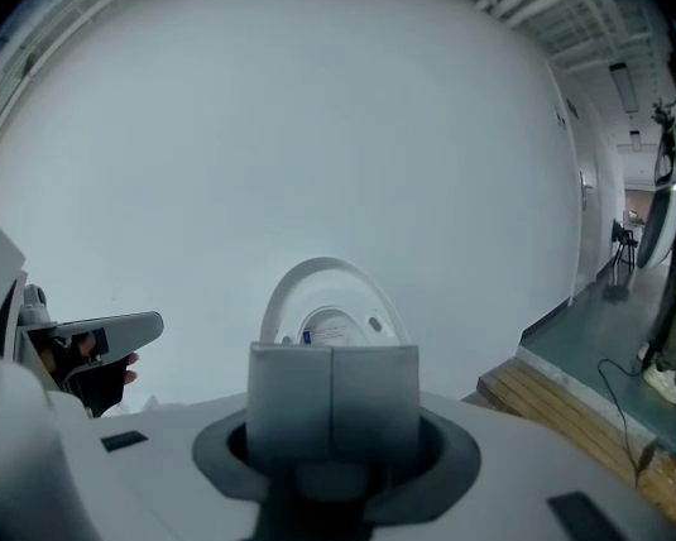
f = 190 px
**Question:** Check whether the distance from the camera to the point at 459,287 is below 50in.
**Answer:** Yep

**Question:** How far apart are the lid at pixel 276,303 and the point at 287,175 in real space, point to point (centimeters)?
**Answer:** 34.5cm

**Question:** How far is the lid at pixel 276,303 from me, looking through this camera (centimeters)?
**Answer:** 46.1cm

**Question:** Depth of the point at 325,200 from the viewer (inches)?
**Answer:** 20.6in

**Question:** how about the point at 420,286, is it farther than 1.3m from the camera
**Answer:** Nope

